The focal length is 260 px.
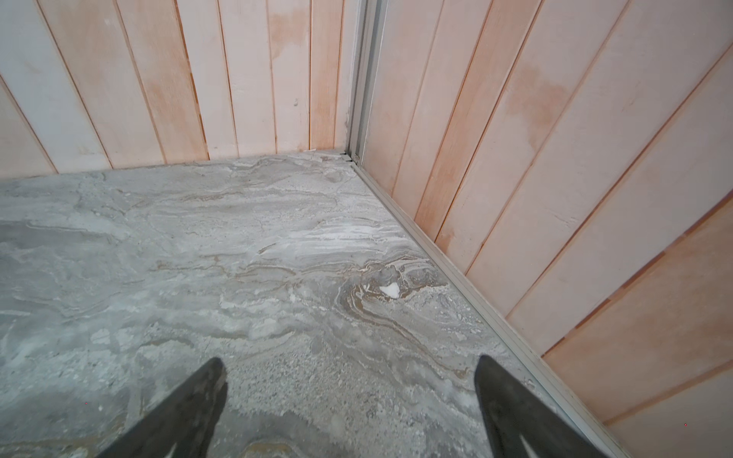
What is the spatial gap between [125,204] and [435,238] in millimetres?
426

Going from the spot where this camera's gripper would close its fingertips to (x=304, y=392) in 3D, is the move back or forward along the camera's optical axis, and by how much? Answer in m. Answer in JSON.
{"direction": "forward", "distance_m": 0.099}

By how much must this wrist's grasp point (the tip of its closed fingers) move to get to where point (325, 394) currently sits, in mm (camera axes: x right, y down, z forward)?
(-16, 70, 100)

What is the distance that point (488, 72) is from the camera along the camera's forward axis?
29.0 centimetres

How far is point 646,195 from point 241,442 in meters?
0.34

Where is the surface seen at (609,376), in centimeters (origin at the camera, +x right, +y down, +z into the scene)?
(23.5, 12.8, 23.1)

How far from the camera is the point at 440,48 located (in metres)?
0.34

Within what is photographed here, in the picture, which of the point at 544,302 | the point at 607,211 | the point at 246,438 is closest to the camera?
the point at 246,438

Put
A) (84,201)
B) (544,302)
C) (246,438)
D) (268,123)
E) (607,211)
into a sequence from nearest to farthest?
1. (246,438)
2. (607,211)
3. (544,302)
4. (84,201)
5. (268,123)

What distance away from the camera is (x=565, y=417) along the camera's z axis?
0.20 meters

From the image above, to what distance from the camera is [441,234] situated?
391 millimetres

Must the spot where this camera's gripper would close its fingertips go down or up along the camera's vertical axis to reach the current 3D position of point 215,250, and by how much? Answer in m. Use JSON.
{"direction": "up", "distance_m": 0.024}

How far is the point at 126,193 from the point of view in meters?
0.34

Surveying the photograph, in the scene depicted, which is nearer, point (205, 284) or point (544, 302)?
point (205, 284)

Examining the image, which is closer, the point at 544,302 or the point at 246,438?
the point at 246,438

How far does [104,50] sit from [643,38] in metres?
0.56

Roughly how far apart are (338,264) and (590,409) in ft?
0.90

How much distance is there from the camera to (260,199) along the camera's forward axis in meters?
0.36

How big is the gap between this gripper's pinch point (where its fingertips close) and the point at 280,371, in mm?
134

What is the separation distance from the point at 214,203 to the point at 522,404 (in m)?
0.36

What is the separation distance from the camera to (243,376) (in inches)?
7.73

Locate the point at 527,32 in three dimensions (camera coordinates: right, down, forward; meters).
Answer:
(0.175, -0.176, 0.251)

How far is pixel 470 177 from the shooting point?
0.33m

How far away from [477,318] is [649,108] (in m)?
0.21

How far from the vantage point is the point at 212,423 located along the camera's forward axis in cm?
8.2

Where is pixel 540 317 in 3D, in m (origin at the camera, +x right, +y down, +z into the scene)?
(0.207, 0.094, 0.276)

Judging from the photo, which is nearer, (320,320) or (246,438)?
(246,438)
